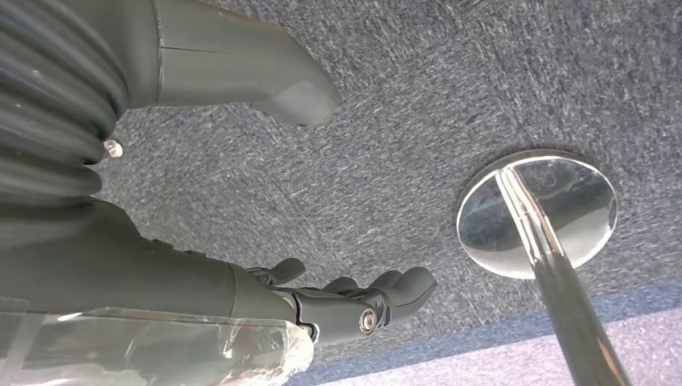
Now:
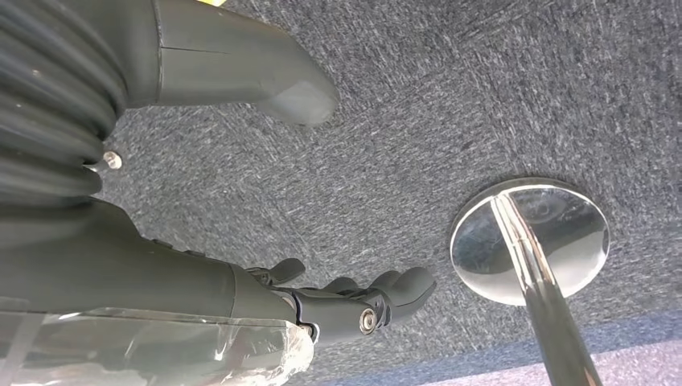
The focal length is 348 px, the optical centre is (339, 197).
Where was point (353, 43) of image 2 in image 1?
[353, 16]
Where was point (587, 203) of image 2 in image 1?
[595, 173]
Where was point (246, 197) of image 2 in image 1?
[250, 180]
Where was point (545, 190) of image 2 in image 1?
[552, 162]
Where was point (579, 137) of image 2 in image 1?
[586, 105]
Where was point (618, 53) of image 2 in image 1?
[627, 16]
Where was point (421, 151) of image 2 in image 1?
[426, 127]
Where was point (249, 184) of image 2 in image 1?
[252, 167]
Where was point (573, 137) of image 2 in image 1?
[580, 106]
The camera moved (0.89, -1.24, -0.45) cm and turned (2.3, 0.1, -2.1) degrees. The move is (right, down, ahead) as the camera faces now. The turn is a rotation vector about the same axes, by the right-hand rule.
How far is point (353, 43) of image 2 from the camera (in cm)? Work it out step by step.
In image 1: (353, 16)
Lens distortion: small
With the camera's turn undone = (353, 16) rotated by (-2.3, -0.1, 2.1) degrees = (358, 34)
Disparity in y = 34 − 43 = -9 px, too small to triangulate
Depth ≈ 59.7 cm
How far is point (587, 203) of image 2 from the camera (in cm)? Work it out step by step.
In image 1: (595, 173)
Lens distortion: small
With the camera's turn undone = (595, 173) rotated by (-2.3, -0.1, 2.1) degrees = (594, 196)
Disparity in x = 594 − 587 = 7 px, too small to triangulate
Depth ≈ 63.9 cm
